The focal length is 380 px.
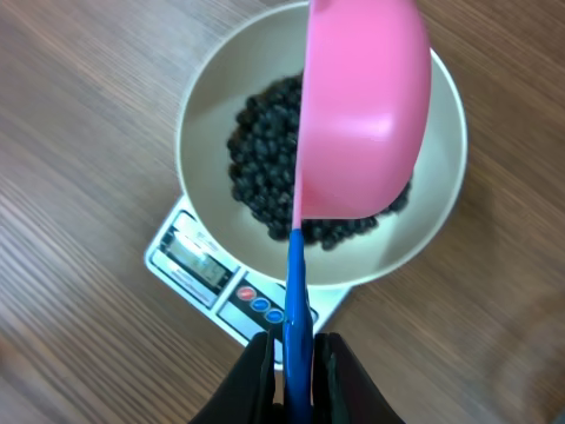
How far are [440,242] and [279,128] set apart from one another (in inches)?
6.28

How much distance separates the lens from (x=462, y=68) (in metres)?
0.304

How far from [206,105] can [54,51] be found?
0.217 metres

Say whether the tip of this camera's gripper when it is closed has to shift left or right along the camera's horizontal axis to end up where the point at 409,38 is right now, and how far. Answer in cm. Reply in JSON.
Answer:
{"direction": "right", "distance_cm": 2.9}

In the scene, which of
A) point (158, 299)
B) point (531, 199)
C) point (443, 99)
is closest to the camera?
point (443, 99)

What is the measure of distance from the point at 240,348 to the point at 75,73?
29.1cm

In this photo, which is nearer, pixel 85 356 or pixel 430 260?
pixel 430 260

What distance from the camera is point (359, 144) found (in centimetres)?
10.3

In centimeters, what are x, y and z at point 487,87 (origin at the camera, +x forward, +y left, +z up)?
(30.1, -16.7, 10.1)

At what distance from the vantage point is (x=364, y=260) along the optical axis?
0.240 meters

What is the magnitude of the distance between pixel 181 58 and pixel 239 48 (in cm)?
12.7

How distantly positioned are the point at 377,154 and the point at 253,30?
163mm

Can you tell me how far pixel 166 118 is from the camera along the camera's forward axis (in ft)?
1.128

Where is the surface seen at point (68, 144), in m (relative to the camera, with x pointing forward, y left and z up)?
(0.359, 0.196, 0.062)

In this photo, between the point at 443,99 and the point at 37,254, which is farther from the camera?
the point at 37,254

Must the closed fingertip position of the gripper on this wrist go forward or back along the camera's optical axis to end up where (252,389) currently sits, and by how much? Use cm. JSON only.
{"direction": "back", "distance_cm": 2.9}

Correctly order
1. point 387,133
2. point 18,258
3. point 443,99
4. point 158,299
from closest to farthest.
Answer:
1. point 387,133
2. point 443,99
3. point 158,299
4. point 18,258

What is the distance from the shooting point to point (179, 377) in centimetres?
33.9

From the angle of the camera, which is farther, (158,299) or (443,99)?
(158,299)

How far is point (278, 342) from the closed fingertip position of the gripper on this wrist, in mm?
221

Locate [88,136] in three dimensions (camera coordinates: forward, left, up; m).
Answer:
(0.356, 0.176, 0.069)

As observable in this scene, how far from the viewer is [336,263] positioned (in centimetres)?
25.2

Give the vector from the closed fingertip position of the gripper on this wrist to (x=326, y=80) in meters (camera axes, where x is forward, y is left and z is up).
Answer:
(0.007, -0.008, 0.070)

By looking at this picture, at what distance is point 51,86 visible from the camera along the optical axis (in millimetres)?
362

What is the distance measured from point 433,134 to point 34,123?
0.353 metres

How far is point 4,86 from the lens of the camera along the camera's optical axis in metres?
0.370

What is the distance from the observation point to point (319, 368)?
0.082m
